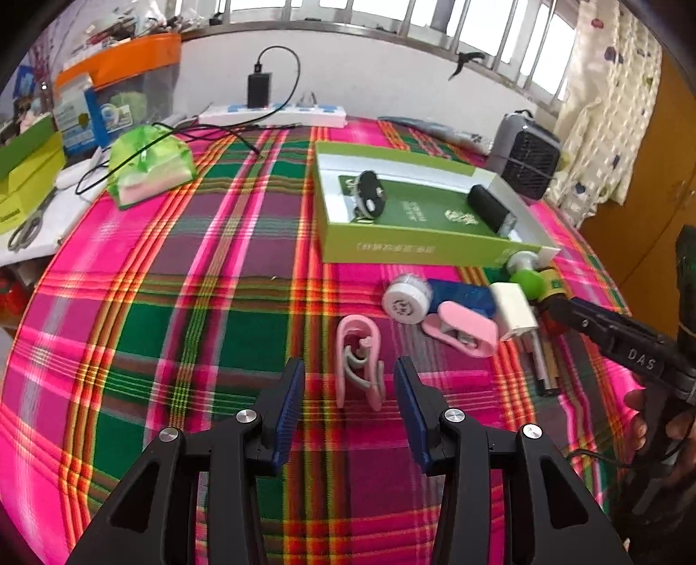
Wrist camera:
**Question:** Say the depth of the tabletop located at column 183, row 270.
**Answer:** 0.163 m

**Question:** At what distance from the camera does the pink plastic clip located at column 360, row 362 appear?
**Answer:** 0.134 m

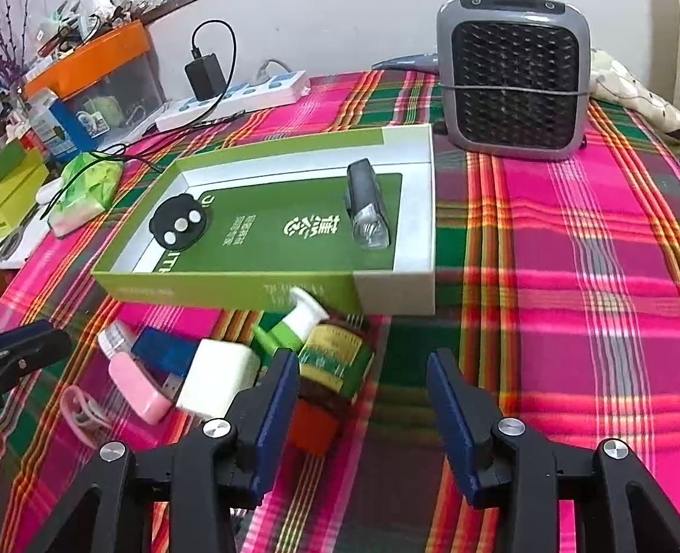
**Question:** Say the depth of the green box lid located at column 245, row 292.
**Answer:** 0.198 m

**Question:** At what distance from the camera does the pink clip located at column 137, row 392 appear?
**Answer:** 0.167 m

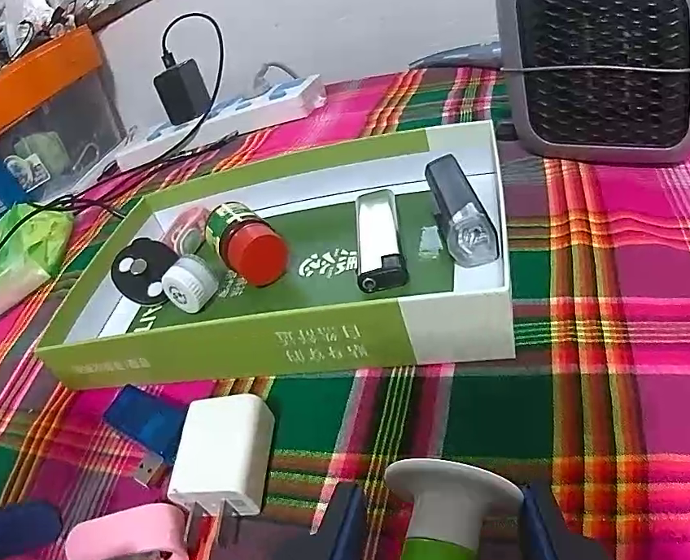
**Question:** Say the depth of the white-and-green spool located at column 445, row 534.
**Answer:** 0.095 m

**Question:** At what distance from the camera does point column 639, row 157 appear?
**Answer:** 0.250 m

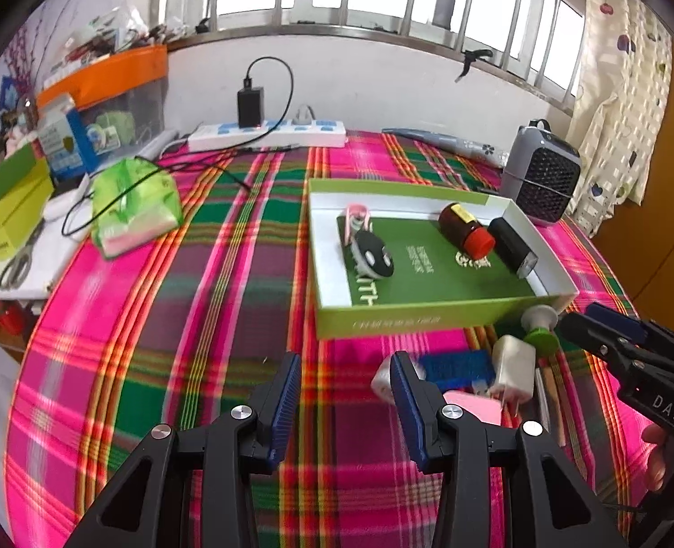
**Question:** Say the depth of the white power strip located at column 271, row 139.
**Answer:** 0.380 m

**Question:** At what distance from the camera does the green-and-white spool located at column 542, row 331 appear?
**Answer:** 0.158 m

